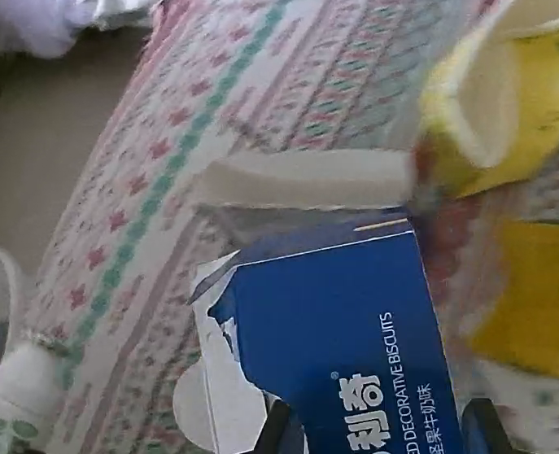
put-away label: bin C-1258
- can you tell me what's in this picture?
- a torn blue biscuit box is at the gripper's dark fingertips, over a patterned cloth with a blurry white strip and some yellow items nearby.
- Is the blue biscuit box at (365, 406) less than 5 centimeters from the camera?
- no
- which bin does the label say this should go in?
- bin C-1258
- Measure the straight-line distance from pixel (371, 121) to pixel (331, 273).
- 16.5 centimeters
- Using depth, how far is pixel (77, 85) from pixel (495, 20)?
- Best guess: 123.0 centimeters.
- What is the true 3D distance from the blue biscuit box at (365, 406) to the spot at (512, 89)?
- 15.1 centimeters
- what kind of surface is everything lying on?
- it's a pale fabric with a pink, red and green striped pattern.
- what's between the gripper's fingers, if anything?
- a torn blue and white box
